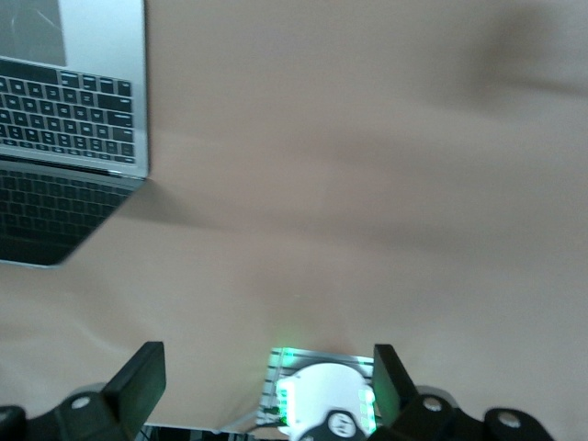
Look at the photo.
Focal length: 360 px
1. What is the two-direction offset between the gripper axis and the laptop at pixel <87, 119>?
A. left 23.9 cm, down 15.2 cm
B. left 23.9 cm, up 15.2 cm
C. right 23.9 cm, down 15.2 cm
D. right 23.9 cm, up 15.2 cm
B
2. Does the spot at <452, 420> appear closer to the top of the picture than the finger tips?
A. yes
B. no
B
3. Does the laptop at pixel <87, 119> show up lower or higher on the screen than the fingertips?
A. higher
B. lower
A
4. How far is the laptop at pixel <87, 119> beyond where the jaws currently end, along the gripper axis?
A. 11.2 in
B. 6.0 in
A
